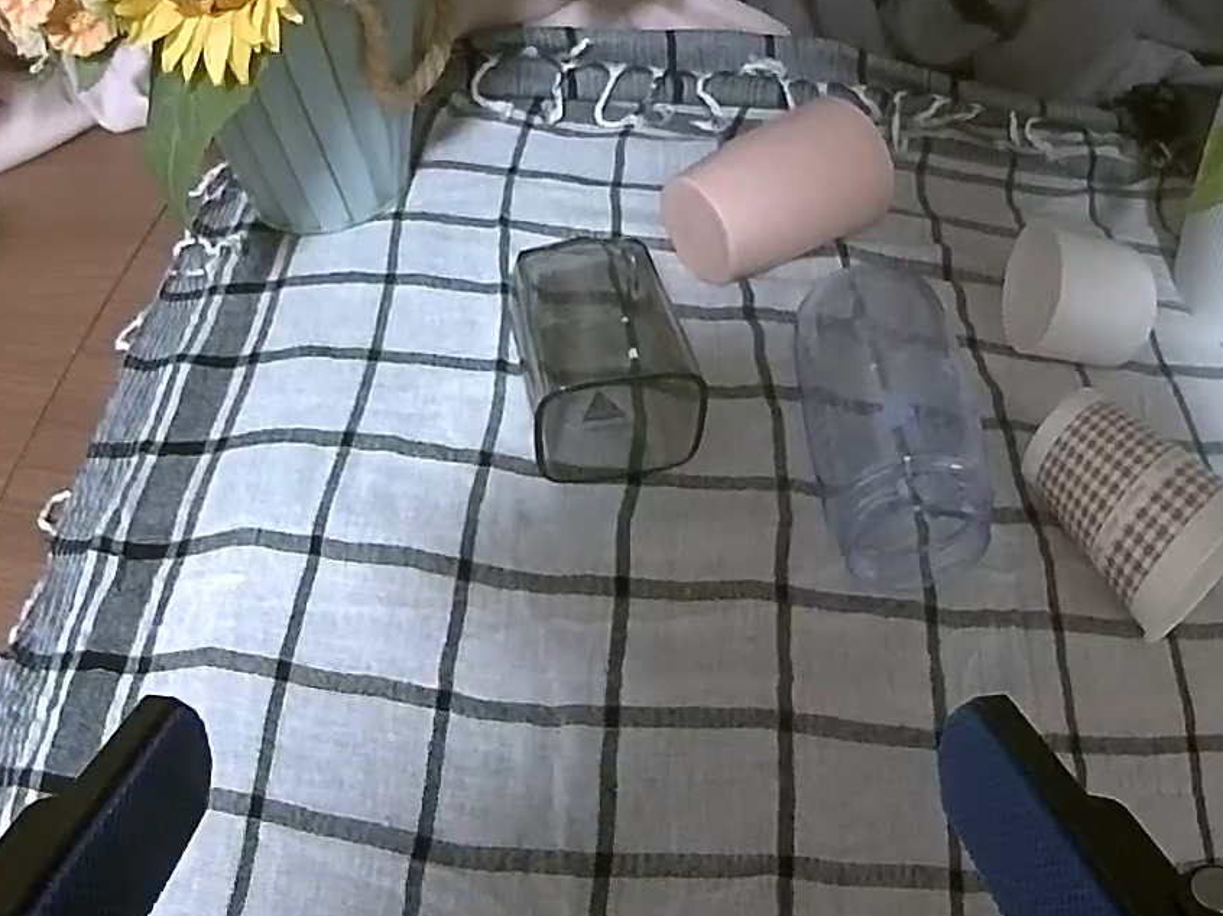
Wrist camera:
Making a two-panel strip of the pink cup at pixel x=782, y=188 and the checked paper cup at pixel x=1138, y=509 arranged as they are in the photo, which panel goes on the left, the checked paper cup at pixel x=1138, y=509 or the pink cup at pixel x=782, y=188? The pink cup.
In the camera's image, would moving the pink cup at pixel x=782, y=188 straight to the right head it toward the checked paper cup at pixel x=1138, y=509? Yes.
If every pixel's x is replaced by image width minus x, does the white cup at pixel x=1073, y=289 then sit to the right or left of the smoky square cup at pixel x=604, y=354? Left.
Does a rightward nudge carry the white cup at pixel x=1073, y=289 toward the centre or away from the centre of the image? Away from the centre.
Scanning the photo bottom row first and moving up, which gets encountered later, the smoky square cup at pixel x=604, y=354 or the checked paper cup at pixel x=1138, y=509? The smoky square cup.
